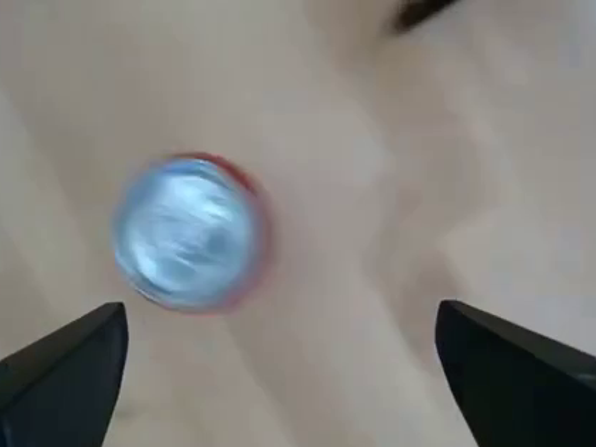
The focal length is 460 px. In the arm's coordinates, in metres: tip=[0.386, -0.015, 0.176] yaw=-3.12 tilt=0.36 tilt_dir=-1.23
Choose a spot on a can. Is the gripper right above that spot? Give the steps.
Can: pixel (190, 222)
Spot straight below the gripper: (288, 279)
Gap right in the picture ≈ -0.034 m
Gap up in the picture ≈ 0.030 m
Picture right, in the arm's axes = (cos(yaw), sin(yaw)) = (cos(-3.12), sin(-3.12)) = (-1.000, -0.022)
Picture up, in the arm's axes = (-sin(yaw), cos(yaw)) = (0.022, -1.000)
Move = gap right × picture right + gap up × picture up = -0.034 × (-1.000, -0.022) + 0.030 × (0.022, -1.000) = (0.035, -0.029) m
Goal = tip + move = (0.386, -0.015) + (0.035, -0.029) = (0.421, -0.044) m
Length of the move = √(0.035² + (-0.029)²) = 0.045 m
Lined up (within 0.02 m)? 0.045 ≥ 0.02, so no
